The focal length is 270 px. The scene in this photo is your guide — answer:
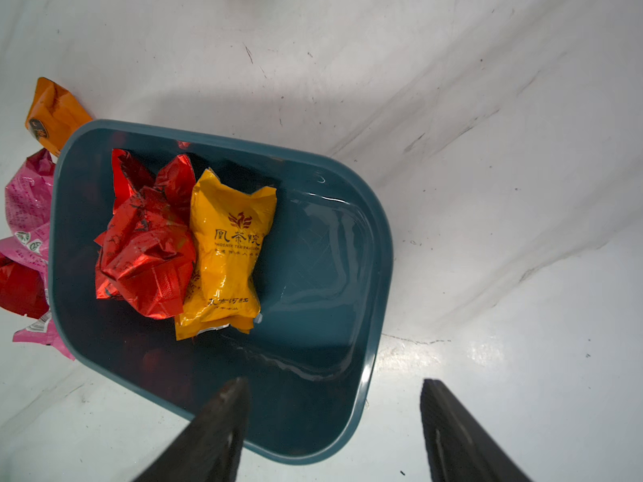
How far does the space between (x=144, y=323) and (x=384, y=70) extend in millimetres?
276

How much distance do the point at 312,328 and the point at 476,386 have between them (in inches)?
4.74

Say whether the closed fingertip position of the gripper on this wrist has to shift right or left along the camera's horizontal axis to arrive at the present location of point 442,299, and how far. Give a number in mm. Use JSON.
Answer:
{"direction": "right", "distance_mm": 77}

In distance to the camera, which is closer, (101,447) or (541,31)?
(541,31)

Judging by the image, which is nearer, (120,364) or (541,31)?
(541,31)

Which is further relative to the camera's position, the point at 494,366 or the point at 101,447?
the point at 101,447

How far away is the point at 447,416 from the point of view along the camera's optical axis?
73 millimetres

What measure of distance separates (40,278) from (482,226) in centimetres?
42.0

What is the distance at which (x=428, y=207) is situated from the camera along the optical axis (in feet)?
0.586

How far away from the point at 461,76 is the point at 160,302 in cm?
23.0

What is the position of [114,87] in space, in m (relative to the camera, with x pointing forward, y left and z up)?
(0.264, 0.192, 0.133)

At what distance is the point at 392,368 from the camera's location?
19.5 cm

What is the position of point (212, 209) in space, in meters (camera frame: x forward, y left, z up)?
(0.173, 0.067, 0.018)

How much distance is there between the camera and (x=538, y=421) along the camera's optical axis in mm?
165

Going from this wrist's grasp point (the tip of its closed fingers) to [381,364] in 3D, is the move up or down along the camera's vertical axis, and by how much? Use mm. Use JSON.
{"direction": "down", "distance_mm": 35}

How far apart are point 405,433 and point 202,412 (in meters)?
0.175

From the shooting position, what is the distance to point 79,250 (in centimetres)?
22.2

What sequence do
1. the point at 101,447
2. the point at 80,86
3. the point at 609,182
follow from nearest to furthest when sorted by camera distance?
the point at 609,182 < the point at 80,86 < the point at 101,447

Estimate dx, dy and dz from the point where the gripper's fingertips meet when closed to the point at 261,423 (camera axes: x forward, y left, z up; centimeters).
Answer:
(7.8, 4.3, -5.6)

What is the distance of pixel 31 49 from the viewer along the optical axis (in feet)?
0.984

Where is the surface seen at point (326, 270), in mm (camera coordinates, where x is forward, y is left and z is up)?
(203, -4, -21)

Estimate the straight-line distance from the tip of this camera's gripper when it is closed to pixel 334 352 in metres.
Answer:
0.114

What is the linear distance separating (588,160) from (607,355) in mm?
109

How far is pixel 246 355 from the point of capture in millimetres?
227

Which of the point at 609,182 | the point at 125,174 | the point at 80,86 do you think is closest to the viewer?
the point at 609,182

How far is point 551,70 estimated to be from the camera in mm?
151

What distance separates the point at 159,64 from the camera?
0.244 metres
